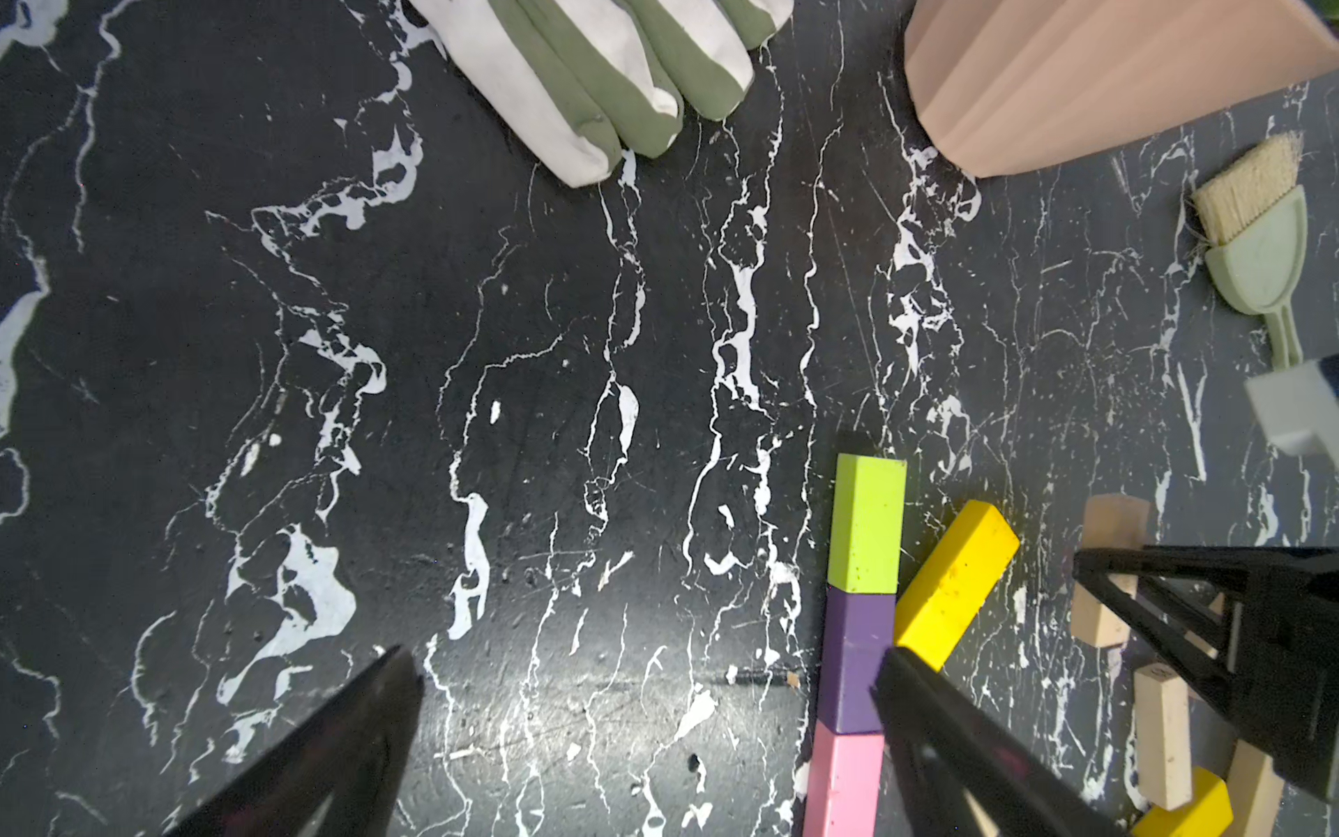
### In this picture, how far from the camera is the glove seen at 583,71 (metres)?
It's roughly 0.19 m from the lens.

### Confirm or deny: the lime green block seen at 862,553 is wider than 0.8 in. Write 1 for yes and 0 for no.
1

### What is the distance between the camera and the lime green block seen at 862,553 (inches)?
Looks like 9 in.

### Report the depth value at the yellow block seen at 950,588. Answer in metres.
It's roughly 0.24 m from the lens.

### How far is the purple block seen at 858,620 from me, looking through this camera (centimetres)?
The depth is 22 cm.

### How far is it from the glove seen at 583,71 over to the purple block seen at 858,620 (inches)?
About 10 in, straight-line.

